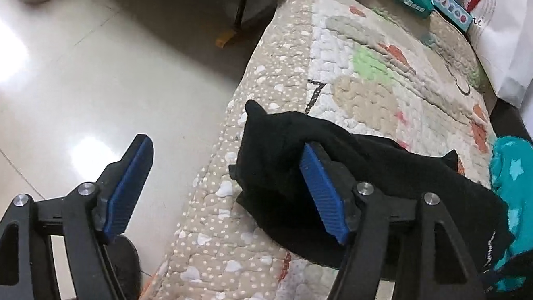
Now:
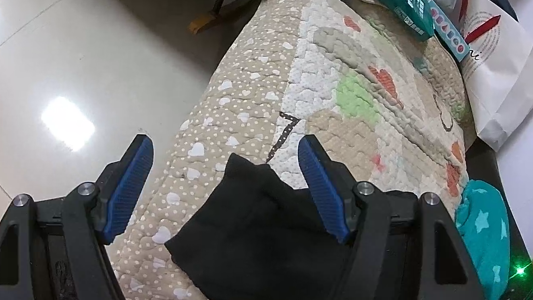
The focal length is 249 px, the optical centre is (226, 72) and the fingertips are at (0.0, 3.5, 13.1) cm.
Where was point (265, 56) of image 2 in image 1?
[288, 43]
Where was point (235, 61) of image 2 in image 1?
[263, 52]
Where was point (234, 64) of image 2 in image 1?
[263, 54]
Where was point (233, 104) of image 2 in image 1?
[268, 80]
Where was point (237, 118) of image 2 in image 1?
[274, 89]
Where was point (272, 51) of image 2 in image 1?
[293, 38]
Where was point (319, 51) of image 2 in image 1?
[332, 34]
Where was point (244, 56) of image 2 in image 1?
[271, 46]
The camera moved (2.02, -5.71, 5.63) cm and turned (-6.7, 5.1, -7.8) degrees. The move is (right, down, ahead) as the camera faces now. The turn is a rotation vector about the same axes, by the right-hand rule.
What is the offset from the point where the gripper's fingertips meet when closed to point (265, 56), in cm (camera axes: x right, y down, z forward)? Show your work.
Match in image 1: (288, 43)
Lens distortion: small
Corrected for the turn = (288, 43) rotated by (6.7, -5.1, 7.8) degrees = (271, 21)
Parallax in y = 21 - 56 = -35 px
Pixels from centre = 21 - 72 = -51 px
Depth = (focal length * move down - pixels from centre * move ahead) / parallax = (249 * (-5.71) - (-51) * 5.63) / (-35) = (-1421.79 - (-287.13)) / (-35) = -1134.66 / (-35) = 32.4 cm
Right of the camera ~ 5.2 cm
Down from the camera ~ -2.0 cm
Offset = (right, down, depth) - fingertips = (5.2, -2.0, 32.4) - (0.0, 3.5, 13.1) = (5.2, -5.5, 19.3) cm
Between the fingers? no
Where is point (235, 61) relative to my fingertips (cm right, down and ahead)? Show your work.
Match in image 1: (263, 52)
Lens distortion: small
Corrected for the turn = (263, 52) rotated by (6.7, -5.1, 7.8) degrees = (245, 26)
Parallax in y = 26 - 61 = -35 px
Pixels from centre = 26 - 72 = -46 px
Depth = (focal length * move down - pixels from centre * move ahead) / parallax = (249 * (-5.71) - (-46) * 5.63) / (-35) = (-1421.79 - (-258.98)) / (-35) = -1162.81 / (-35) = 33.2 cm
Right of the camera = (x - centre x) * depth / focal length = (235 - 226) * 33.2 / 249 = 1.2 cm
Down from the camera = (y - centre y) * depth / focal length = (61 - 72) * 33.2 / 249 = -1.5 cm
Offset = (right, down, depth) - fingertips = (1.2, -1.5, 33.2) - (0.0, 3.5, 13.1) = (1.2, -5.0, 20.1) cm
Between the fingers? no
